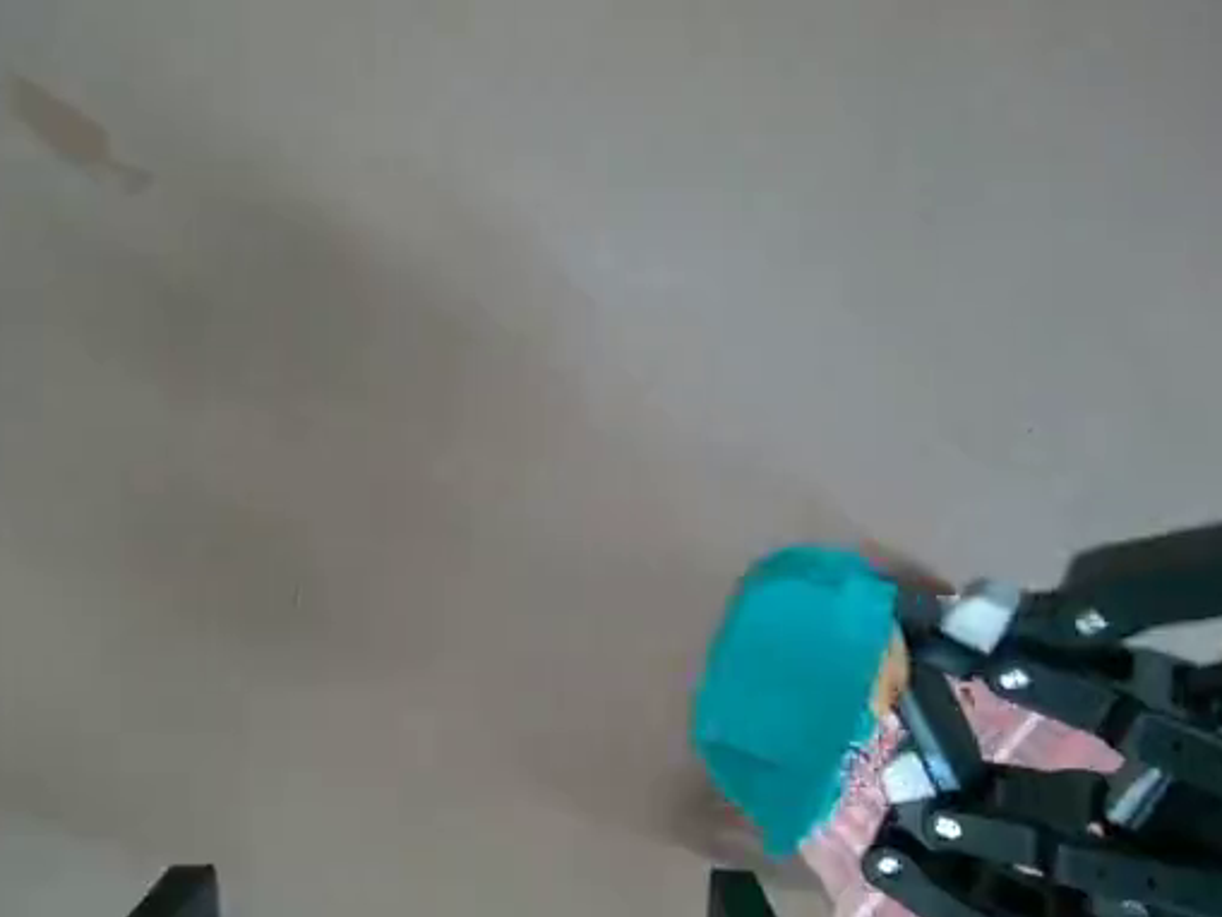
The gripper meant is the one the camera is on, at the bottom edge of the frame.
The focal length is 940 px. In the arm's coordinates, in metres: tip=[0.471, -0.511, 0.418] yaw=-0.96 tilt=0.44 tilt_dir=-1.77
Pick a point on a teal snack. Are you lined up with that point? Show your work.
Teal snack: pixel (795, 694)
Going straight down, the gripper lands at: (281, 376)
Gap right in the image ≈ 0.097 m
Gap up in the image ≈ -0.011 m
Image right, in the arm's axes = (cos(yaw), sin(yaw)) = (cos(-0.96), sin(-0.96)) = (0.574, -0.819)
Image up, in the arm's axes = (-sin(yaw), cos(yaw)) = (0.819, 0.574)
Move = gap right × image right + gap up × image up = 0.097 × (0.574, -0.819) + (-0.011) × (0.819, 0.574) = (0.047, -0.086) m
New position = tip + move = (0.471, -0.511) + (0.047, -0.086) = (0.518, -0.597) m
Length of the move = √(0.047² + (-0.086)²) = 0.098 m
Lined up (within 0.02 m)? 0.098 ≥ 0.02, so no
